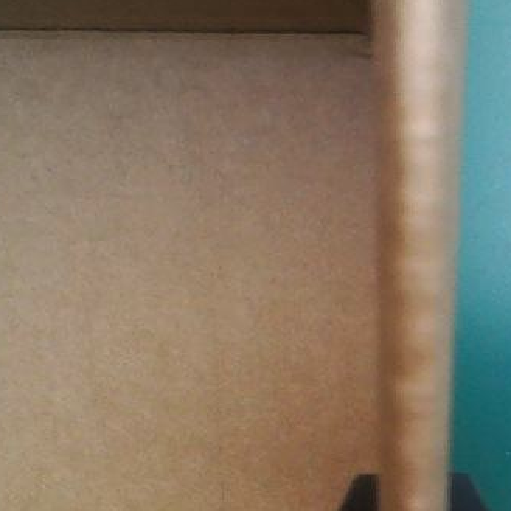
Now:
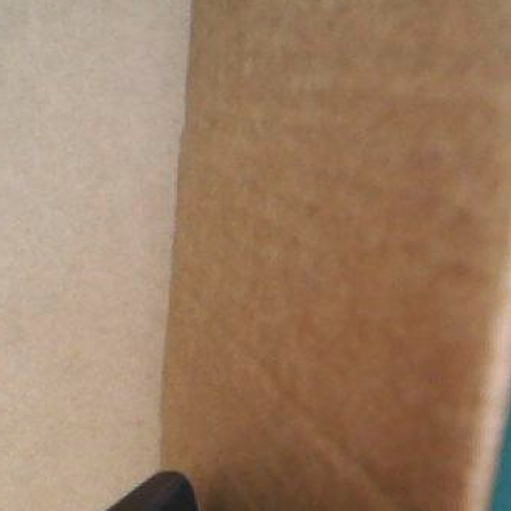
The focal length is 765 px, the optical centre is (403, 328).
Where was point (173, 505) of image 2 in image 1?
on the gripper
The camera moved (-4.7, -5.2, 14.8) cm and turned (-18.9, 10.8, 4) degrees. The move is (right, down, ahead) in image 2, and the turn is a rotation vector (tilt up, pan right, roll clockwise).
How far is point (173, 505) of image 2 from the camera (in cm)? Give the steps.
Match in image 1: it moves with the camera, so can't triangulate
Depth by eye ≈ 10.8 cm
